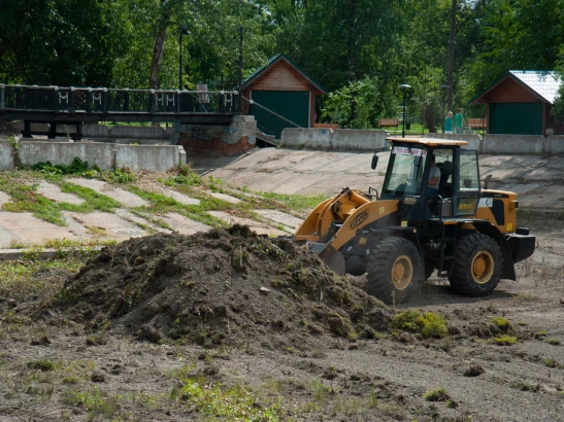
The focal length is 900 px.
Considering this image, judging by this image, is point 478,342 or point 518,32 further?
point 518,32

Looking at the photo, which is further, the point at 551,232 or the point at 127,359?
the point at 551,232

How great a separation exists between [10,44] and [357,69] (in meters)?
20.9

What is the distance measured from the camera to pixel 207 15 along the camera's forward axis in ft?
148

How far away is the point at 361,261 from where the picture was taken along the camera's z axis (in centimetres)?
1361

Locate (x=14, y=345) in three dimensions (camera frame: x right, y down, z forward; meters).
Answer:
(-2.92, 1.47, 9.89)

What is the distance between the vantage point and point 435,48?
62.9 meters

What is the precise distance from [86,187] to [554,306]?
38.5 ft

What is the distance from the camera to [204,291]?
10871 mm

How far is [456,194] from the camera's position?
14.5 metres

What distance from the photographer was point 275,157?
35.5 metres

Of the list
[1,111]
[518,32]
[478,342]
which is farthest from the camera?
[518,32]

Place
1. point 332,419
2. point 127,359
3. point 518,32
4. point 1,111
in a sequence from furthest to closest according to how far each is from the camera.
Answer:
point 518,32 > point 1,111 > point 127,359 > point 332,419

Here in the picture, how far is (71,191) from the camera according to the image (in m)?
20.7

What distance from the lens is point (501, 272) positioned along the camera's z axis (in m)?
15.0

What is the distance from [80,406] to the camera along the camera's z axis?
7.75 m

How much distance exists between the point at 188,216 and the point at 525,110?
23.3 meters

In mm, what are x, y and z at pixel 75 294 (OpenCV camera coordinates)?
(-2731, 1113, 11958)

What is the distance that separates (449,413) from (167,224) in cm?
1229

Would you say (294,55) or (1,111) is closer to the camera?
(1,111)

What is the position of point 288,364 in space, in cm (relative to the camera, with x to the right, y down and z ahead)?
(7, 163, 955)

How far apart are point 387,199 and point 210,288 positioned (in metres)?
4.33

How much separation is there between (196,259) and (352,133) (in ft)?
81.5
